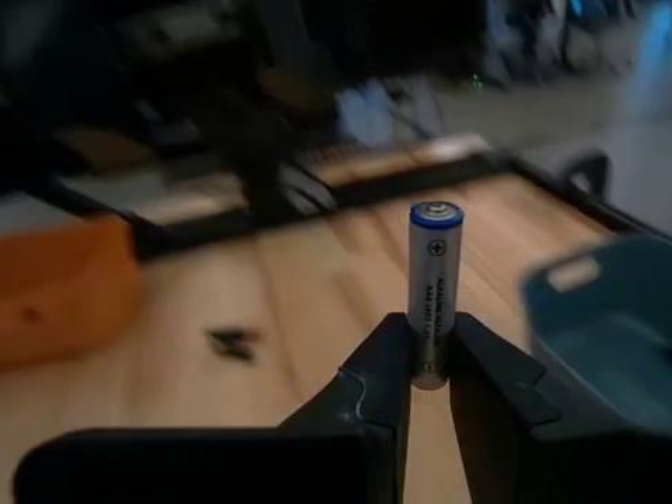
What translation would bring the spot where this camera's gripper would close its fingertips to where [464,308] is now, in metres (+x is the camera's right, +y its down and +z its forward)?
(0.101, 0.035, 0.316)

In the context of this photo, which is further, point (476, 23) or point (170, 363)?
point (170, 363)

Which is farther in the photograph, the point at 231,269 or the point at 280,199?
the point at 280,199

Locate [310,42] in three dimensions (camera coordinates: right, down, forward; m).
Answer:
(-0.008, -0.064, 0.141)

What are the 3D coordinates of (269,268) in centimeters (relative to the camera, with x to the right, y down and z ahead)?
(-7.6, 1.9, 53.9)

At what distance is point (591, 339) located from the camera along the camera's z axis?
35.9cm

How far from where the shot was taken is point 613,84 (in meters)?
4.004

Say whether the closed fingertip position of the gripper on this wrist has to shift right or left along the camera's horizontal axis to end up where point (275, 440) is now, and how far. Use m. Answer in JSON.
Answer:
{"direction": "left", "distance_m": 0.026}

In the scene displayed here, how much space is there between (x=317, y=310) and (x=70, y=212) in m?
0.326

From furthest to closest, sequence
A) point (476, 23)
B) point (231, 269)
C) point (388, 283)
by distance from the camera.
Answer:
point (231, 269)
point (388, 283)
point (476, 23)

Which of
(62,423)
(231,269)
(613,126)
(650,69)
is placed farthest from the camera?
(650,69)

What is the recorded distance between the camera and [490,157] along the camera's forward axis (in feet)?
2.284

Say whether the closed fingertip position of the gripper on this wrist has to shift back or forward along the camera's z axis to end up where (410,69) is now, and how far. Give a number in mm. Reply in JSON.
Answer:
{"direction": "forward", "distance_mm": 47}

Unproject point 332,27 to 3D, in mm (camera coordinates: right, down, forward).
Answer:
(-1, -68, 138)

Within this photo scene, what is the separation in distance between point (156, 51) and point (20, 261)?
0.491 meters

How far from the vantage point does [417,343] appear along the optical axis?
0.098 m

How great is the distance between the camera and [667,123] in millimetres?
3030

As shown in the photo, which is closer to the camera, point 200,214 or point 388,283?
point 388,283

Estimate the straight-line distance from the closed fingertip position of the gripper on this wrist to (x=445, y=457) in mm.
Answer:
231

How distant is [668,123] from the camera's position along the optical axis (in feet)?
9.926

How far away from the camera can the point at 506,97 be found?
4.081 m

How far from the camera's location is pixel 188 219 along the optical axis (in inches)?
25.64

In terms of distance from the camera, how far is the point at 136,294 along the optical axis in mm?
511

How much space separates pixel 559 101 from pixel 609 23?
1.347m

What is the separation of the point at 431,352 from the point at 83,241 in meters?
0.525

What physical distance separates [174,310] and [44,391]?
0.425 feet

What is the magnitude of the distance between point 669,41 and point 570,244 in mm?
5168
